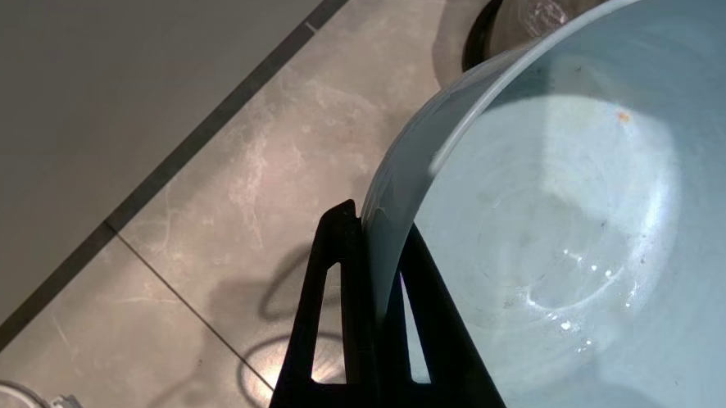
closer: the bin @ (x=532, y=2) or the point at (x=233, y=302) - the bin @ (x=532, y=2)
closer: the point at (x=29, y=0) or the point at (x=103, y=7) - the point at (x=29, y=0)
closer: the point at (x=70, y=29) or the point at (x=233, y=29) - the point at (x=70, y=29)
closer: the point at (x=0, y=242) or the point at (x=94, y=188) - the point at (x=0, y=242)
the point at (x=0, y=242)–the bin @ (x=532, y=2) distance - 48.6 cm
